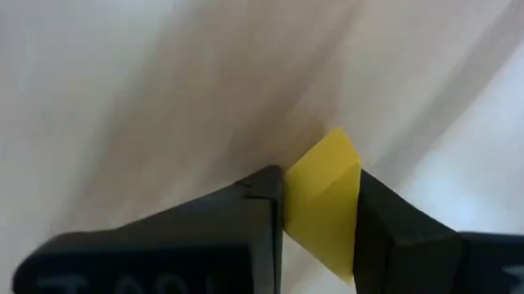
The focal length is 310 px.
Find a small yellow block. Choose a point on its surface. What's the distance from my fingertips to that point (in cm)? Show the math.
Where the fingertips would meet: at (309, 180), depth ≈ 11.0 cm
Small yellow block: at (323, 175), depth ≈ 8.7 cm
Forward = object depth - fingertip depth = 8.7 - 11.0 = -2.3 cm
Right of the fingertips ≈ 0.2 cm
Down from the fingertips ≈ -0.5 cm
Distance = √(forward² + right² + down²) = √((-2.3)² + 0.2² + (-0.5)²) = 2.4 cm
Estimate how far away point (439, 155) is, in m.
0.121
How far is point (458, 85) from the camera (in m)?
0.113
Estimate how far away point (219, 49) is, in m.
0.097
